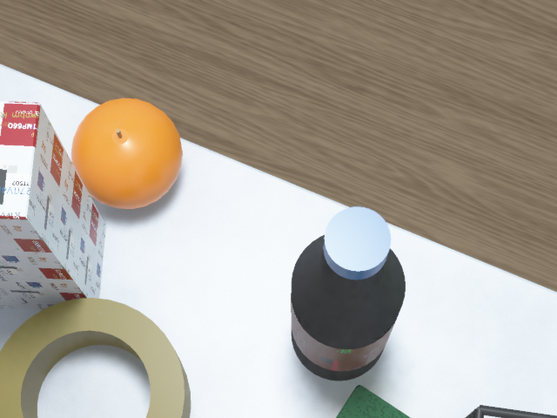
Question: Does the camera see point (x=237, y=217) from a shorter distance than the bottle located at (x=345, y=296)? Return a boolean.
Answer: false

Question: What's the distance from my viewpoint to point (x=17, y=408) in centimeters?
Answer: 70.5 centimeters

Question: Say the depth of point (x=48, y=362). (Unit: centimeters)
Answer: 74.5 centimeters

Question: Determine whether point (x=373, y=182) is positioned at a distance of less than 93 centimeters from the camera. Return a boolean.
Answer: false

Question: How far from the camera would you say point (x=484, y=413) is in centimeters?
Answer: 63.6 centimeters

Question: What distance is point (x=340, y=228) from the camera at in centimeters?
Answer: 54.6 centimeters

